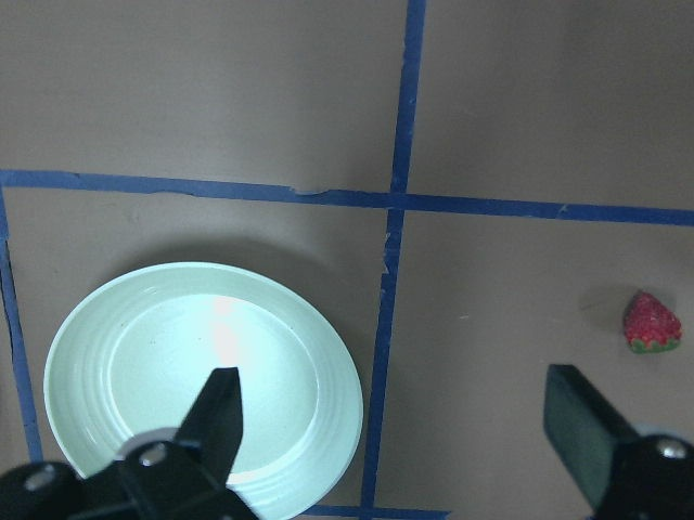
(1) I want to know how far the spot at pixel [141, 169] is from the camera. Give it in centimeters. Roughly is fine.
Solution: I'd say 29 centimetres.
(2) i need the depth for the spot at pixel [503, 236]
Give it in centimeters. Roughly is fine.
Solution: Estimated at 31 centimetres.
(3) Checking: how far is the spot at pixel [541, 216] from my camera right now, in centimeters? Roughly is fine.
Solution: About 30 centimetres.
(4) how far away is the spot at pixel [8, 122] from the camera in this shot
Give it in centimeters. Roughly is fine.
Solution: About 28 centimetres.
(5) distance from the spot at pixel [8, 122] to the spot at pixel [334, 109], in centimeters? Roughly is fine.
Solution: About 18 centimetres apart.
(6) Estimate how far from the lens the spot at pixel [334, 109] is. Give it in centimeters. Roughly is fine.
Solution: About 28 centimetres from the camera.
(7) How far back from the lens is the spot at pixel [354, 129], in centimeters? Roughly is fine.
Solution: 29 centimetres or so.
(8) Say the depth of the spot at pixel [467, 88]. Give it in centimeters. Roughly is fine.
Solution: The depth is 28 centimetres.
